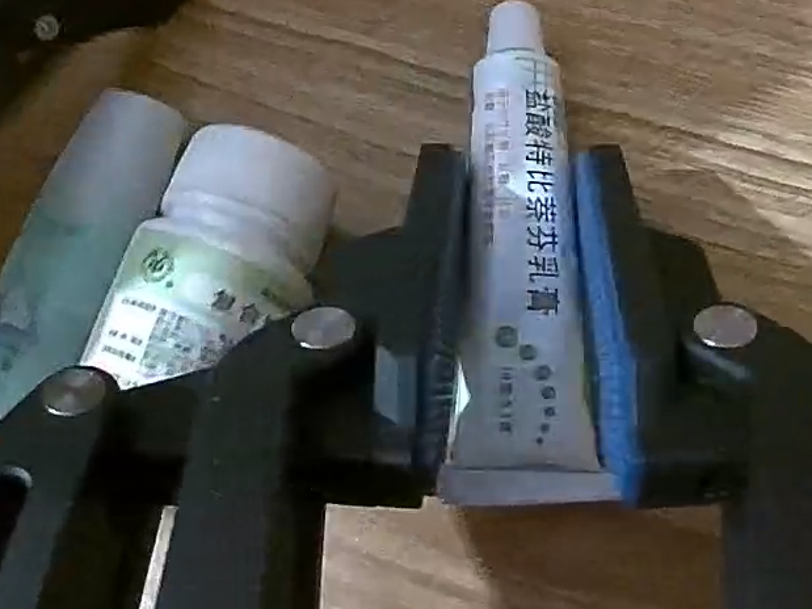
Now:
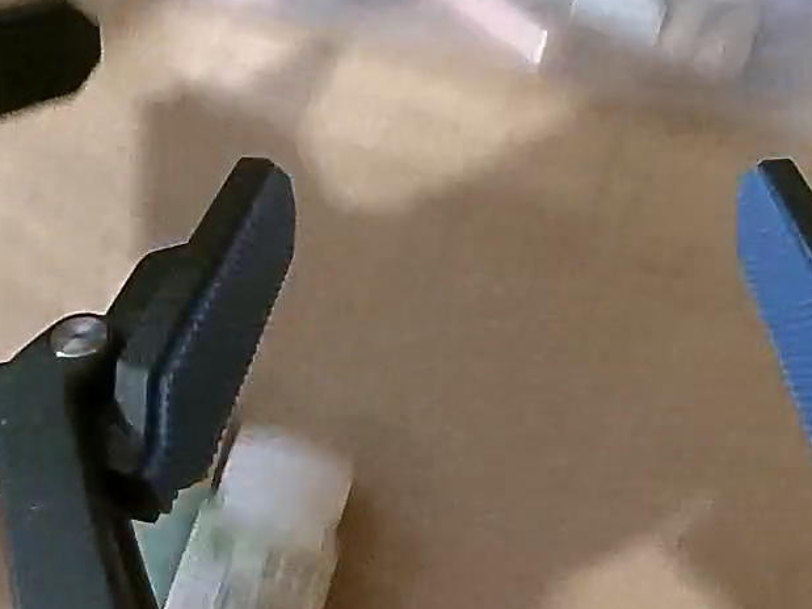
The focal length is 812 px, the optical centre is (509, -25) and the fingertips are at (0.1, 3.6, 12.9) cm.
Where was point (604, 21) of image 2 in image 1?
out of view
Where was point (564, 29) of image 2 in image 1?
out of view
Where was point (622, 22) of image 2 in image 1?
out of view
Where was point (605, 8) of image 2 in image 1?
out of view
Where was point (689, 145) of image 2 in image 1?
out of view
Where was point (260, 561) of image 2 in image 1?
[213, 287]
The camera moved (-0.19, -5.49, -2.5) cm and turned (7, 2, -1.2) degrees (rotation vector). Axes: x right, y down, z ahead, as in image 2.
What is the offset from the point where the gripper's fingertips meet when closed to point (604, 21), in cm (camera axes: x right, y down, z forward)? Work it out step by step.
In image 1: out of view, so can't triangulate
Depth by eye ≈ 20.7 cm
Right of the camera = (x - centre x) · depth / focal length = (604 - 509) · 20.7 / 812 = 2.4 cm
Down from the camera = (y - centre y) · depth / focal length = (21 - (-25)) · 20.7 / 812 = 1.2 cm
From the fingertips = (right, down, depth) - fingertips = (2.4, 1.2, 20.7) - (0.1, 3.6, 12.9) = (2.3, -2.4, 7.8) cm
Between the fingers? no
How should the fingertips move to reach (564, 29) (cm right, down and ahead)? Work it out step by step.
In image 1: out of view, so can't triangulate
Depth by eye ≈ 21.4 cm
Right of the camera = (x - centre x) · depth / focal length = (564 - 509) · 21.4 / 812 = 1.4 cm
Down from the camera = (y - centre y) · depth / focal length = (29 - (-25)) · 21.4 / 812 = 1.4 cm
From the fingertips = (right, down, depth) - fingertips = (1.4, 1.4, 21.4) - (0.1, 3.6, 12.9) = (1.3, -2.2, 8.5) cm
Between the fingers? no
